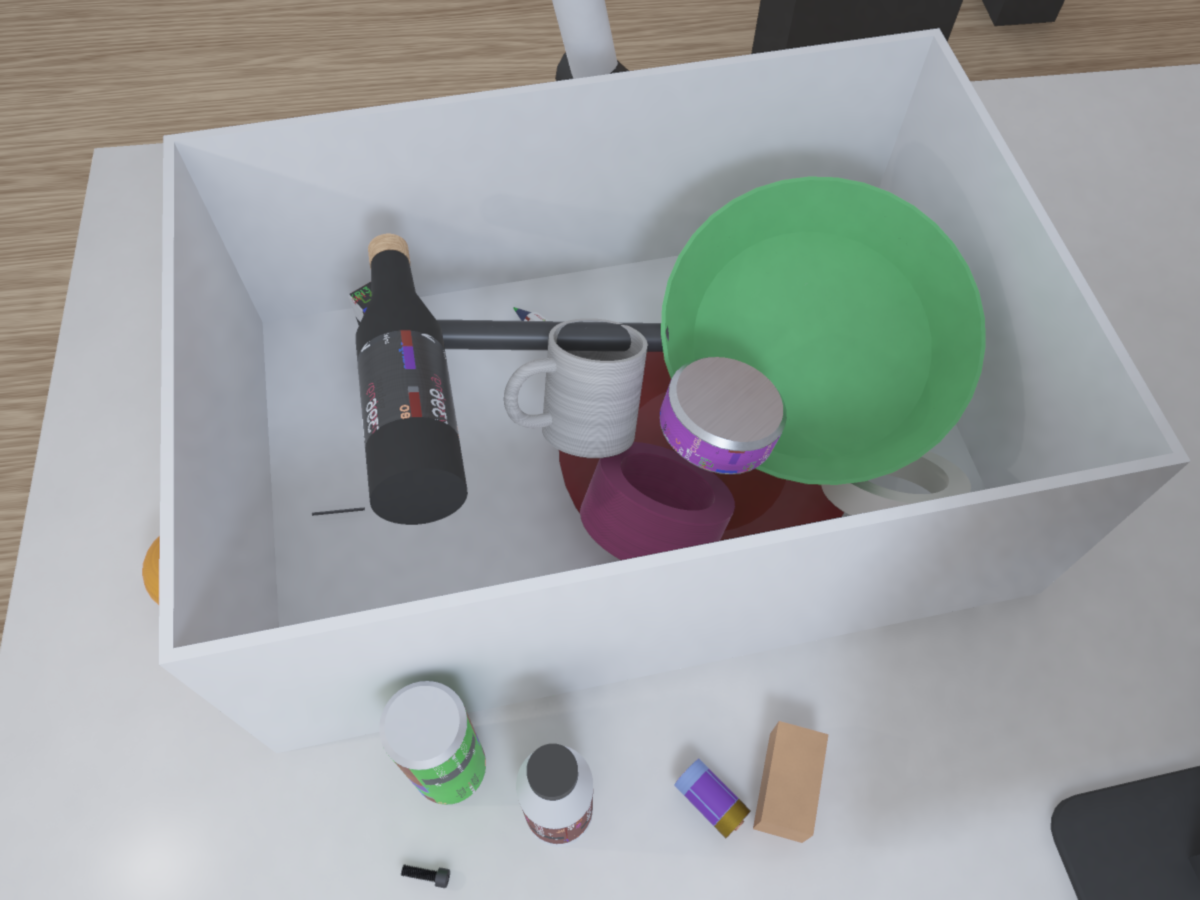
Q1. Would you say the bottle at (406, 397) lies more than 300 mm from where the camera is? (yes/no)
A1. Yes.

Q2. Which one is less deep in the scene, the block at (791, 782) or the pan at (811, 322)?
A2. block

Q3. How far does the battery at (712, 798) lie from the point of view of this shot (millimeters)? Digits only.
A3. 666

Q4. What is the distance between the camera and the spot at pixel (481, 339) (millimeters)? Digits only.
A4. 699

